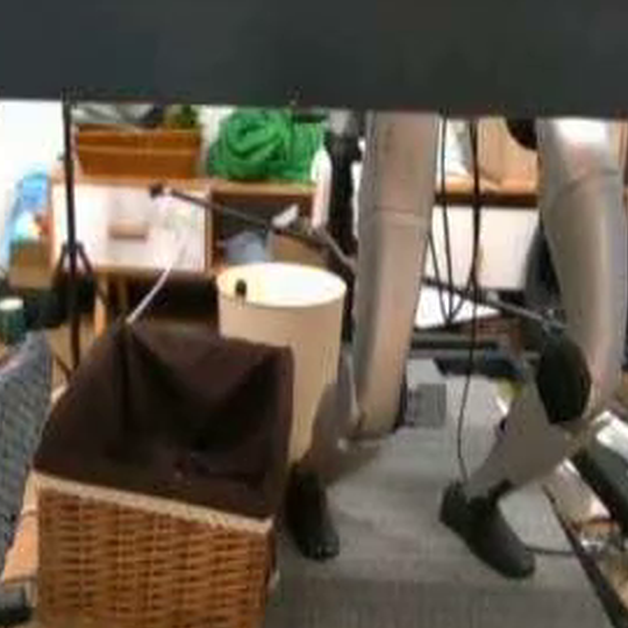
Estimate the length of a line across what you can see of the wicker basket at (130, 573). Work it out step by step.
Real span ≈ 29.4 cm
Endpoints: (41, 555), (264, 601)
Span in the image = sqrt((264 - 41)^2 + (601 - 555)^2) = 228 px
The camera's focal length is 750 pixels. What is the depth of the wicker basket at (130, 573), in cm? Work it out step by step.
Depth = focal length * real span / span in the image = 750 * 29.4 / 228 = 96.7 cm
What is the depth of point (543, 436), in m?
1.12
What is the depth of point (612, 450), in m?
1.51
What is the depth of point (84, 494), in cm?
93.0
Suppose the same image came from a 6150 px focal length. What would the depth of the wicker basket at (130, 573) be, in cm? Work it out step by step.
Depth = focal length * real span / span in the image = 6150 * 29.4 / 228 = 793.0 cm
